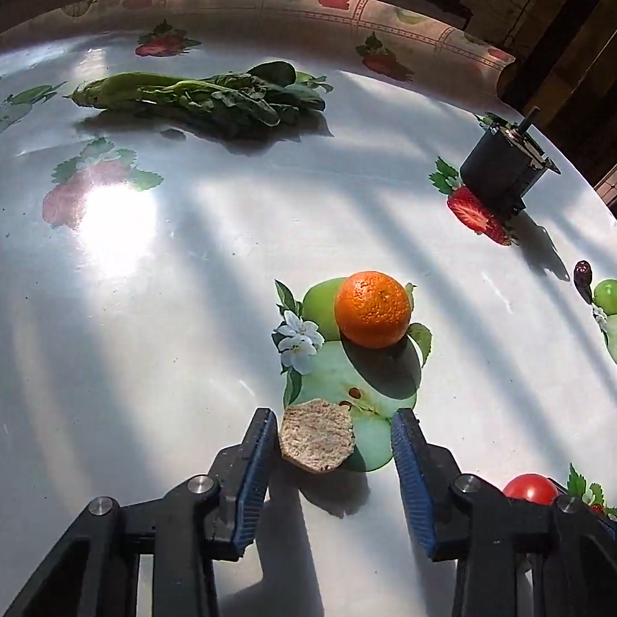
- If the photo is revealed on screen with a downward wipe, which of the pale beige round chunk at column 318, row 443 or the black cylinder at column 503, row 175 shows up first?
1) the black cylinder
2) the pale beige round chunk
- 1
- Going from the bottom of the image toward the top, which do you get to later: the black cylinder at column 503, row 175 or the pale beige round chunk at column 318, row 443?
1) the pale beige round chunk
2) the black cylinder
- 2
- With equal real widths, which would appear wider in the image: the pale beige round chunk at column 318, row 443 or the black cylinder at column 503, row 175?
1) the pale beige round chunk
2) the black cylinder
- 1
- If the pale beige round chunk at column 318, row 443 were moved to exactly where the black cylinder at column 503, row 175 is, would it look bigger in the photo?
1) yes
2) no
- 2
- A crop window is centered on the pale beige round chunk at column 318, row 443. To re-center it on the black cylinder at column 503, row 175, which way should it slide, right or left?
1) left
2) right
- 2
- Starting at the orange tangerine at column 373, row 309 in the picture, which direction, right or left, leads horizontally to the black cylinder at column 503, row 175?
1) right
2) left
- 1
